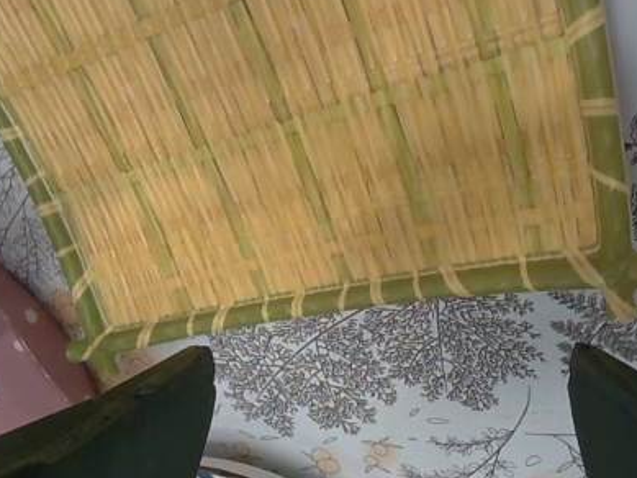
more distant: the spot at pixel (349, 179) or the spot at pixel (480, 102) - The spot at pixel (349, 179).
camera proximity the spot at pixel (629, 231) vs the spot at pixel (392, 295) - The spot at pixel (629, 231).
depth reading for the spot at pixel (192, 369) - 5.3 inches.
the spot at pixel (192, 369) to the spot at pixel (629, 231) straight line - 4.3 inches.
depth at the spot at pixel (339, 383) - 10.0 inches.
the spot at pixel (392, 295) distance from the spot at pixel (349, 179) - 1.6 inches.
